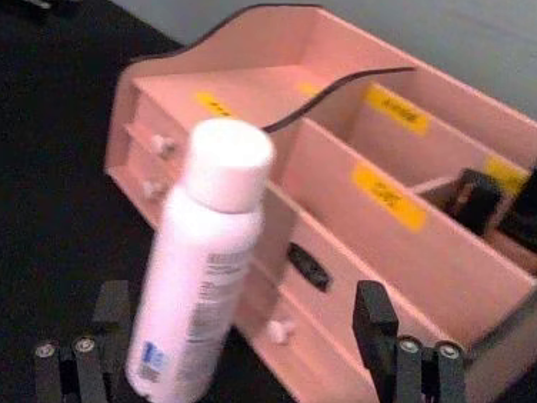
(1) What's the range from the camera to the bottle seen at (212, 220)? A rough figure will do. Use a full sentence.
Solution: The bottle seen at (212, 220) sits 23 centimetres from the camera.
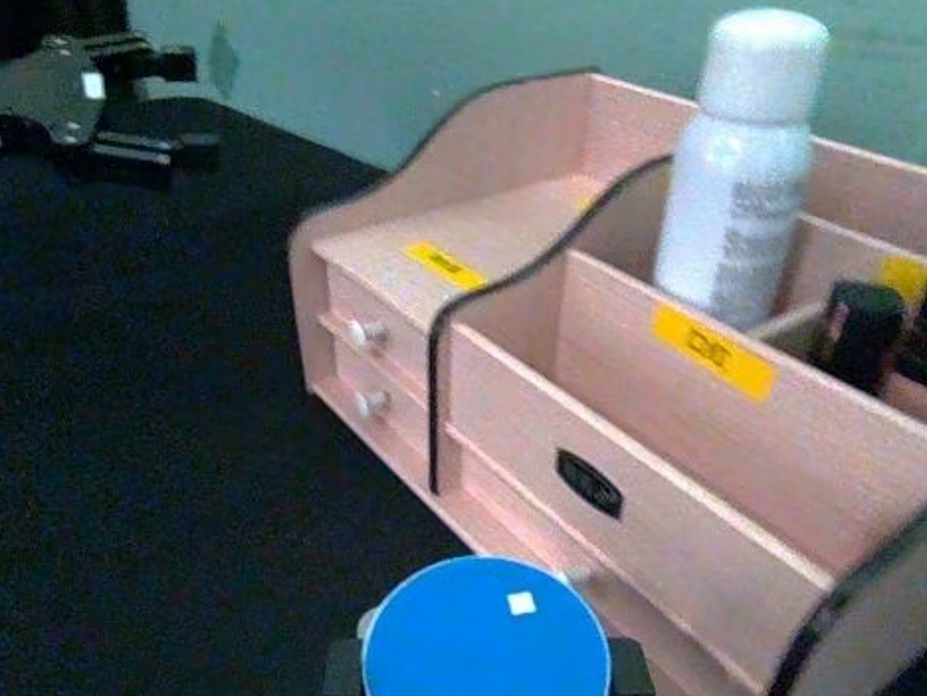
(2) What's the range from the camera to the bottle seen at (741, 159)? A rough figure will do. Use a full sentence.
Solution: The bottle seen at (741, 159) sits 24 centimetres from the camera.
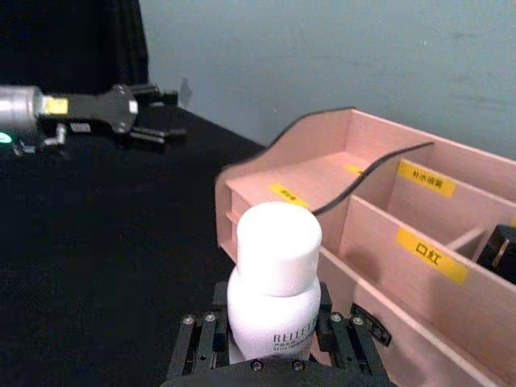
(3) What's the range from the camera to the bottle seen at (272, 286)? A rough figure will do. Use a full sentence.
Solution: The bottle seen at (272, 286) sits 12 centimetres from the camera.
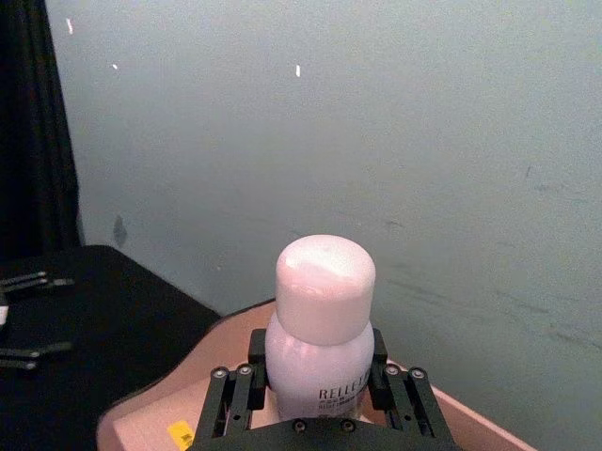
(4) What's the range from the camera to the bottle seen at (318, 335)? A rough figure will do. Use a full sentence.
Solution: The bottle seen at (318, 335) sits 12 centimetres from the camera.
